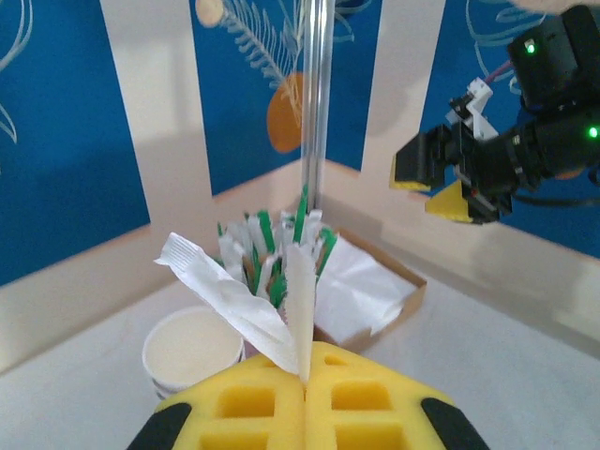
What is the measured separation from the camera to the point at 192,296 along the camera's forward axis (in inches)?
25.41

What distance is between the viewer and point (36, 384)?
497mm

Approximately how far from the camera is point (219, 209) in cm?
71.4

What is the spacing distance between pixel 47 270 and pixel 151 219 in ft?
0.529

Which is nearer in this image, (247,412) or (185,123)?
(247,412)

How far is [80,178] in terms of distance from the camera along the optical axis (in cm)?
49.6

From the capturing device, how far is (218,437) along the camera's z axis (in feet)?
0.194

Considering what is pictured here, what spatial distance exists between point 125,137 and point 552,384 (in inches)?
27.57

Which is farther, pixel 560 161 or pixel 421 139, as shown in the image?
pixel 421 139

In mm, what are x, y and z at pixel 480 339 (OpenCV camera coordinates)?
(285, 183, 580)

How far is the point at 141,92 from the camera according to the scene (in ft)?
1.685

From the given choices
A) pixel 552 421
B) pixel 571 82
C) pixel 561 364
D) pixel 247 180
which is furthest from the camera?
pixel 247 180

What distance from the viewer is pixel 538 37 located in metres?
0.298

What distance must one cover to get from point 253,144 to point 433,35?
0.364m

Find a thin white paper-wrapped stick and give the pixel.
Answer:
(298,300)

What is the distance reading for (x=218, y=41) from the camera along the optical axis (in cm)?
57.6

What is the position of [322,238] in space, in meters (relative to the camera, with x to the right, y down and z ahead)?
(0.025, 0.016, 0.428)

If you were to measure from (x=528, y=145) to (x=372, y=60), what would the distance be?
1.416 ft
